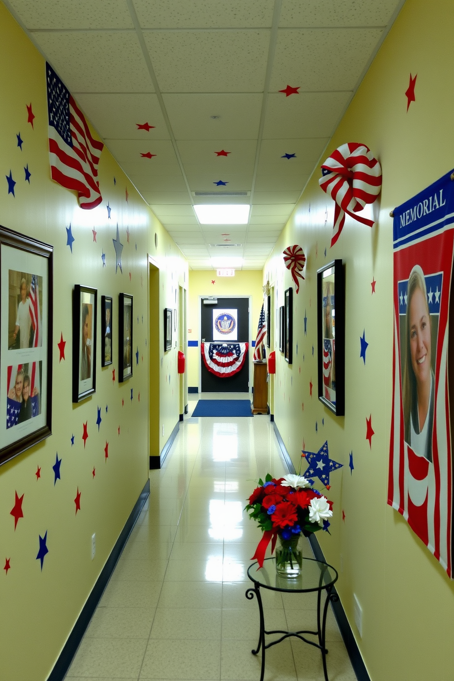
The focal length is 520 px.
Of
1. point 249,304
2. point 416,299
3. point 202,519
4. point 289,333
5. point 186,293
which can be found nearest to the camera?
point 416,299

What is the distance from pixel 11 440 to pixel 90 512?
1.35 metres

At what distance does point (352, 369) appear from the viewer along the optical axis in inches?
108

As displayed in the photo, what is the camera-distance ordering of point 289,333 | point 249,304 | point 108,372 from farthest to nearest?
1. point 249,304
2. point 289,333
3. point 108,372

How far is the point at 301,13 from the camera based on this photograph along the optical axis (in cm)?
202

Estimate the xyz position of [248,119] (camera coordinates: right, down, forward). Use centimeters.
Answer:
(13, -131, 308)

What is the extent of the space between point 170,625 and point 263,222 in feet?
15.3

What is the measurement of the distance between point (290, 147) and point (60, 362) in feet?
7.19

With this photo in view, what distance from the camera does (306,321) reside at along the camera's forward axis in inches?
178

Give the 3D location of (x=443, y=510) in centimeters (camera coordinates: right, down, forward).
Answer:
(61, 48, 146)

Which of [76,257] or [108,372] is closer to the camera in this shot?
[76,257]

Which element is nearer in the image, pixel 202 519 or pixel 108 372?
pixel 108 372

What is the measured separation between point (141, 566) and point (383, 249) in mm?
2784

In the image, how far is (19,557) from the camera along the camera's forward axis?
2.01 m

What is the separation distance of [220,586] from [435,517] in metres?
2.26

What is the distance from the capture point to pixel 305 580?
2.51 m

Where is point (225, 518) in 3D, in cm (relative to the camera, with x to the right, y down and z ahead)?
(-1, 157, 459)

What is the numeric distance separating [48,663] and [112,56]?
272 cm

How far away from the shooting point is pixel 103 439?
3410 millimetres

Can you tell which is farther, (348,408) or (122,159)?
(122,159)

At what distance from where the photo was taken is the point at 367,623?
234 cm

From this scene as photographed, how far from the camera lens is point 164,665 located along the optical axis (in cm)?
257

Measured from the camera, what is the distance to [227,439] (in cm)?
774
